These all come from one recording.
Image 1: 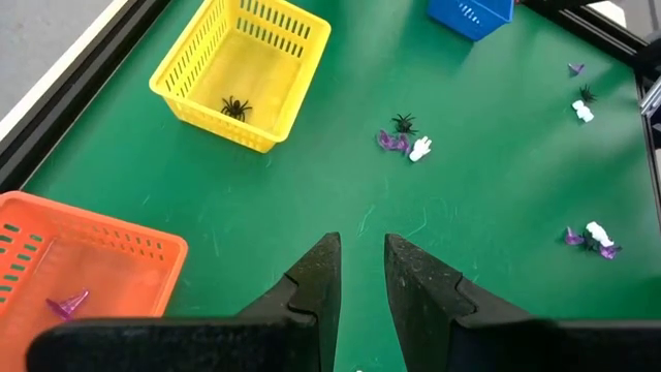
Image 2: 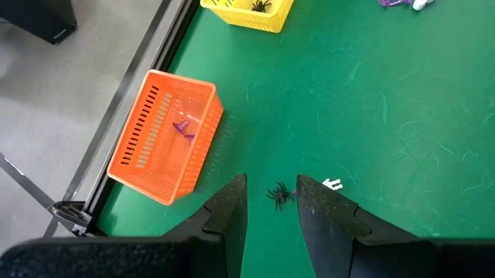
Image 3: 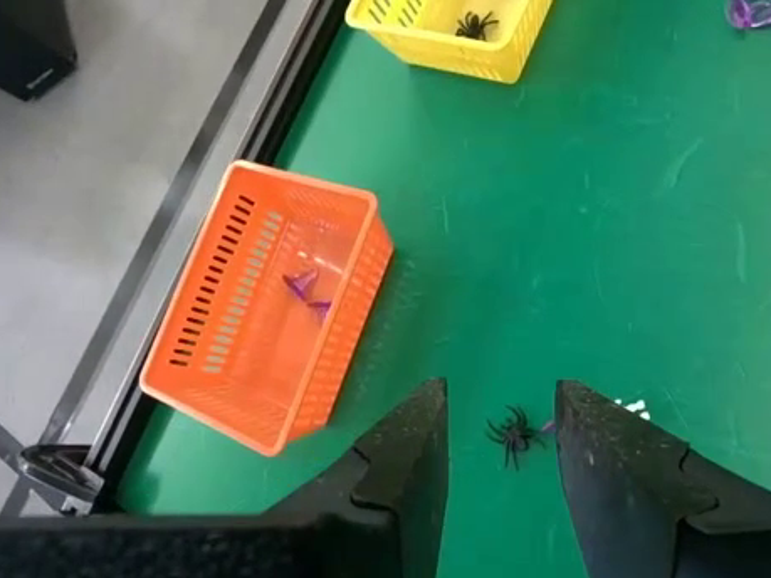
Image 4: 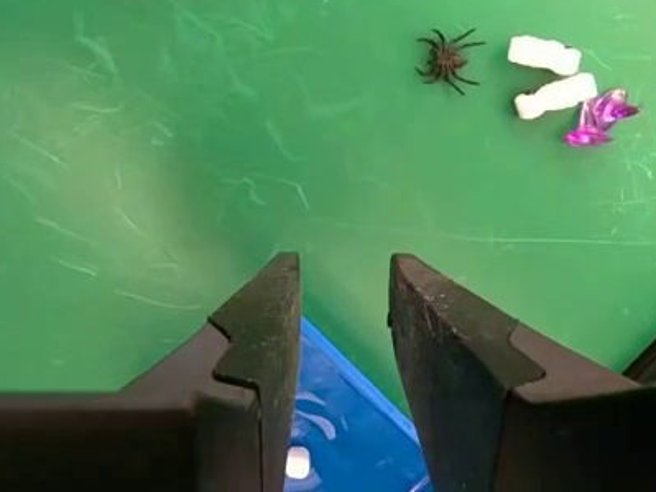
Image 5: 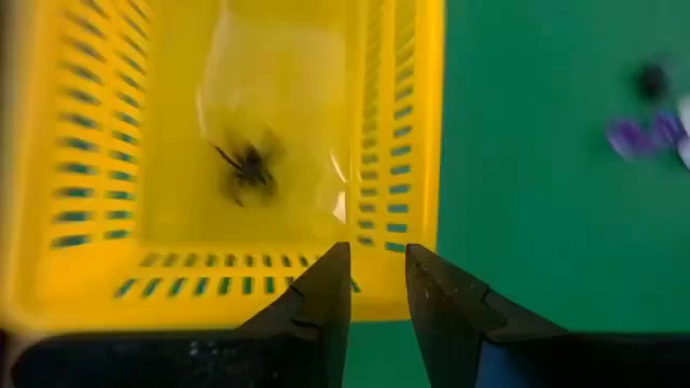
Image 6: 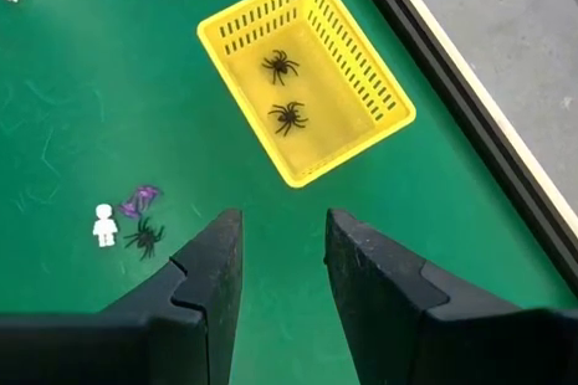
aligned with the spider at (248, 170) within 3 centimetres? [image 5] No
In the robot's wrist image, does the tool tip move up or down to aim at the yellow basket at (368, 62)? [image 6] up
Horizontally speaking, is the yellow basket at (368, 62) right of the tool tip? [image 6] Yes
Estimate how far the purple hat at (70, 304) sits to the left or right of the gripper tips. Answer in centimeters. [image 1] left by 19.7
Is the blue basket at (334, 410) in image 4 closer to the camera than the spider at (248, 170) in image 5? No
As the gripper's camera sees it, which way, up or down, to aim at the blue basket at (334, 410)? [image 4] down
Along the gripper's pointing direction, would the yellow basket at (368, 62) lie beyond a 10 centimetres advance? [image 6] Yes
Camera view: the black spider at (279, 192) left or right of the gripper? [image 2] right
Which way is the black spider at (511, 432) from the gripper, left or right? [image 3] right
